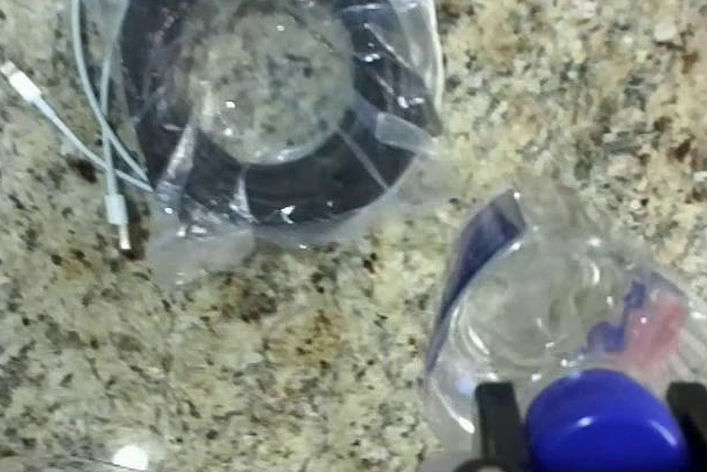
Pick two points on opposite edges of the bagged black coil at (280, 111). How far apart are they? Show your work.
Actual span ≈ 13.6 cm
Endpoints: (121, 116), (439, 107)
Apparent span = √((439 − 121)² + (116 − 107)²) = 318 px
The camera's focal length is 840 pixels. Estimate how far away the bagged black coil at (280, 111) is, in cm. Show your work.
Distance = focal length × actual span / apparent span = 840 × 13.6 / 318 = 35.9 cm
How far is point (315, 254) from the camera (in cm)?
40.9
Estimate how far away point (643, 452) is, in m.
0.144
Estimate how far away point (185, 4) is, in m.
0.340
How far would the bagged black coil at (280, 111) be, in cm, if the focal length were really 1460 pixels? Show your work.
Distance = focal length × actual span / apparent span = 1460 × 13.6 / 318 = 62.4 cm
